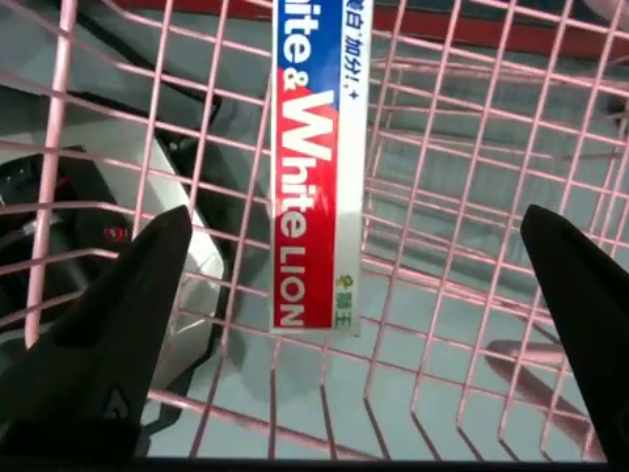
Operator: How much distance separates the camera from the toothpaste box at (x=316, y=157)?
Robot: 151 mm
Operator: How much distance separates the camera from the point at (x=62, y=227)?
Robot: 625 mm
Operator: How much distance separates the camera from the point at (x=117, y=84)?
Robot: 754 mm
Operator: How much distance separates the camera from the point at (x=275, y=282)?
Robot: 158 mm
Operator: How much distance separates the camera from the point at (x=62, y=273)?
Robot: 636 mm
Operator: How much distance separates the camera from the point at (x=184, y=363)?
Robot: 607 mm
